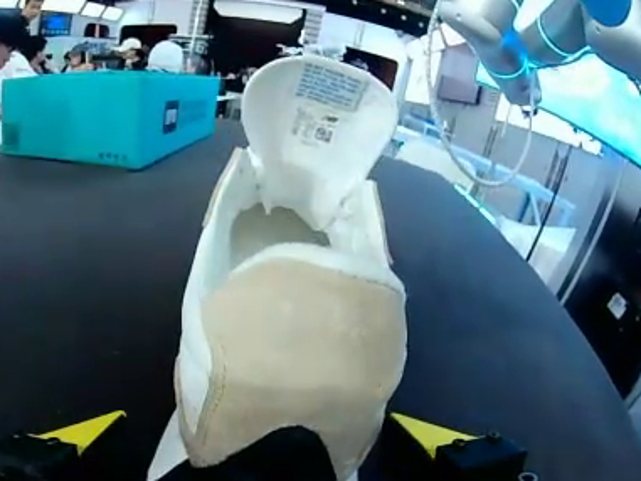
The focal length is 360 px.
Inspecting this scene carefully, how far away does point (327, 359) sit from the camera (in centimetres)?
7.4

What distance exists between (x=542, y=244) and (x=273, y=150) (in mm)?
2029

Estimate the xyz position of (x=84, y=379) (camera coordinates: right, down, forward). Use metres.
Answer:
(-0.125, 0.073, 0.150)

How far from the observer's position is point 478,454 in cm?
6.5

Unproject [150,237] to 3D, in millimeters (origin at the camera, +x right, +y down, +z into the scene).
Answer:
(-154, -5, 299)

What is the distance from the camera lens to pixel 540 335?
1.106ft

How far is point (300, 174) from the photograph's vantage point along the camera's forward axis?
0.19m

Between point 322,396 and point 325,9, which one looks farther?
point 325,9

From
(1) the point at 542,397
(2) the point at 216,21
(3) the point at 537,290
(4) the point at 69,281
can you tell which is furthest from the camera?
(2) the point at 216,21

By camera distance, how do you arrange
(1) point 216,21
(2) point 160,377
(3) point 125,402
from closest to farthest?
(3) point 125,402, (2) point 160,377, (1) point 216,21

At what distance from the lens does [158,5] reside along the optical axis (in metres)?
5.41

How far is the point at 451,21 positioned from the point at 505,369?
43.6 centimetres

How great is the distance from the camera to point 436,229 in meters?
0.55

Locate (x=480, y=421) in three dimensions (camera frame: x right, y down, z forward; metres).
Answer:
(0.115, 0.117, 0.204)

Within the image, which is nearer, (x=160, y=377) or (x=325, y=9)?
(x=160, y=377)

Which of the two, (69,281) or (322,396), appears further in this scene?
(69,281)

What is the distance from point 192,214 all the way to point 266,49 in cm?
662.8

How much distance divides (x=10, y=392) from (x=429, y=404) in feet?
0.83

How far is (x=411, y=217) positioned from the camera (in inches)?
21.92

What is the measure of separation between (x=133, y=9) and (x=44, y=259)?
7759 millimetres

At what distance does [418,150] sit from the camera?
5.908 ft

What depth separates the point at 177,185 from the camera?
0.43 meters

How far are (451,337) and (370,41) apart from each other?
24.066ft
